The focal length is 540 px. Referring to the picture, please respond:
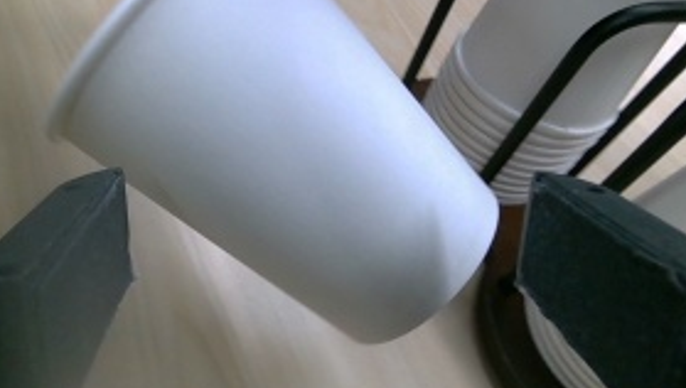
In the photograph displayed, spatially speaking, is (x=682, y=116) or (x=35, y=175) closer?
(x=682, y=116)

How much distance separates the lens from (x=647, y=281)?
0.075 metres

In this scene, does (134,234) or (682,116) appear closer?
(682,116)

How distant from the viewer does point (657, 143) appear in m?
0.165

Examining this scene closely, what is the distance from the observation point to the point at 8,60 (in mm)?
252

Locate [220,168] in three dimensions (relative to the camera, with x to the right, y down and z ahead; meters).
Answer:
(-0.025, -0.005, 0.107)

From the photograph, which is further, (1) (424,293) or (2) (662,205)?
(2) (662,205)

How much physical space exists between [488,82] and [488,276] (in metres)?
0.082

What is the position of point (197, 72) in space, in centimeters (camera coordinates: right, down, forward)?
(-2.8, -2.3, 9.8)

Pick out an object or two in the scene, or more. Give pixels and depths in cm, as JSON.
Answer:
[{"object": "holder", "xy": [606, 30], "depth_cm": 16.9}]

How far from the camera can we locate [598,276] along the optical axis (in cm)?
8.4

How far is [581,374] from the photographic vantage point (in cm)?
20.6

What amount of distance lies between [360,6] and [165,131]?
28.3 cm

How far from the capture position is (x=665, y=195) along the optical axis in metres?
0.184

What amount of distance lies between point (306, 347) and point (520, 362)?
0.270ft

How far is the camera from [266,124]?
105 millimetres

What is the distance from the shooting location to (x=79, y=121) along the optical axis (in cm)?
9.9

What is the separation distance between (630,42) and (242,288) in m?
0.169
